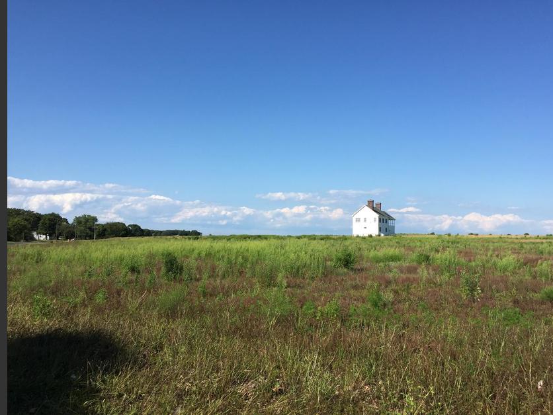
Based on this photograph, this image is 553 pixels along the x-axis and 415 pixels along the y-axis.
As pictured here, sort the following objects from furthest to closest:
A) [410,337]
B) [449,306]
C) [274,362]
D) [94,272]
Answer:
1. [94,272]
2. [449,306]
3. [410,337]
4. [274,362]

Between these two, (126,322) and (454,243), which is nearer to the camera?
(126,322)

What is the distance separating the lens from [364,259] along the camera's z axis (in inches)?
787

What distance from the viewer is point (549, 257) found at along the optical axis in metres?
21.5

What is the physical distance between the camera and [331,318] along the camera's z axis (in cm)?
742

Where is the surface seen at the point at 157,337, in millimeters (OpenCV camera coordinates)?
(-2047, 2256, 5912)

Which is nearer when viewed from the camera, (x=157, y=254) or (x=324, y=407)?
(x=324, y=407)

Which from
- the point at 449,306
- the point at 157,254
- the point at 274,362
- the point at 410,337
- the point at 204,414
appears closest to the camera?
the point at 204,414

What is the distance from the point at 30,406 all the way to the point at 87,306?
5.13 metres

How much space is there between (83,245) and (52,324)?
21972 mm

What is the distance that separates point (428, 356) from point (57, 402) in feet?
16.5

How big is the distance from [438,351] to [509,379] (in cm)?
97

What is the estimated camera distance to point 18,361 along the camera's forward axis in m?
5.13

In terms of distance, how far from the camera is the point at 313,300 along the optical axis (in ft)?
30.7

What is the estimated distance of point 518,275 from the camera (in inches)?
554

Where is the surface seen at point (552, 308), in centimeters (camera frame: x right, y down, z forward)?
(725, 267, 877)

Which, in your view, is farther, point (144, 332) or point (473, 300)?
point (473, 300)

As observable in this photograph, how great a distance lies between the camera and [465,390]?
4336mm

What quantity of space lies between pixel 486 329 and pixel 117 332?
278 inches

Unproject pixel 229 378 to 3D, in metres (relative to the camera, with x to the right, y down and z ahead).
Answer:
(-0.63, 2.27, 4.53)

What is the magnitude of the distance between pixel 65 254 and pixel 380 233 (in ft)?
197

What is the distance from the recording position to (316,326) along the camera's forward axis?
7.05 metres

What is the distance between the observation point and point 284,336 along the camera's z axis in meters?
6.26
